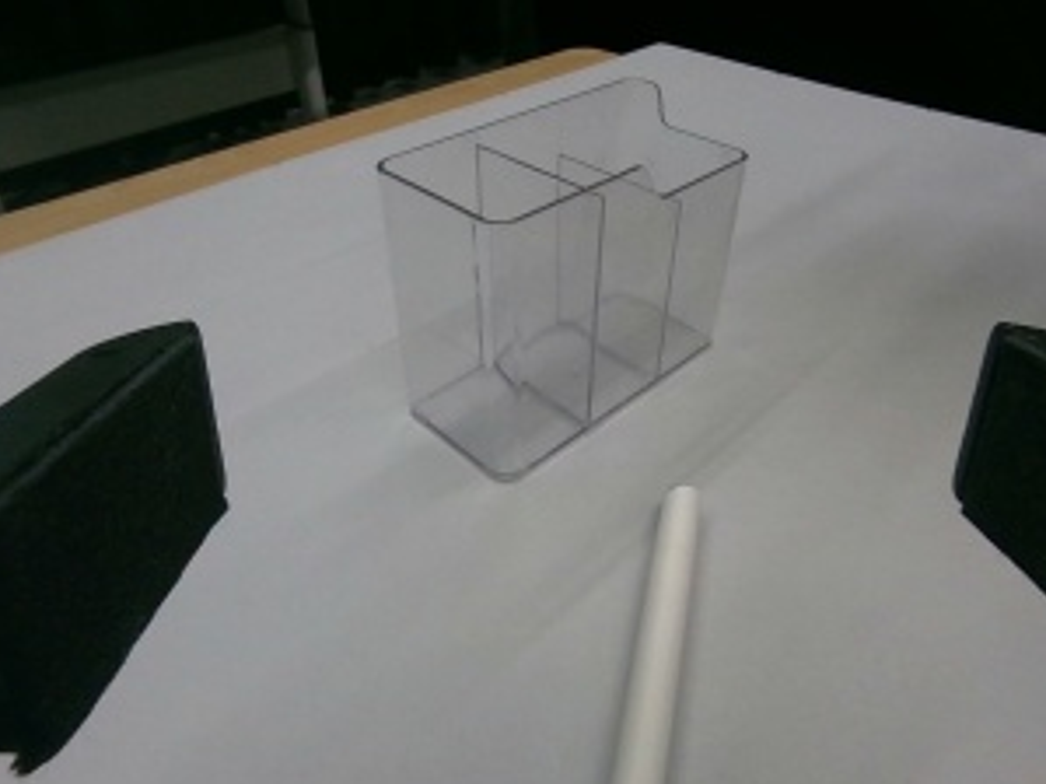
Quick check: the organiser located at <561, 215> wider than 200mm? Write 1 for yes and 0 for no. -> 0
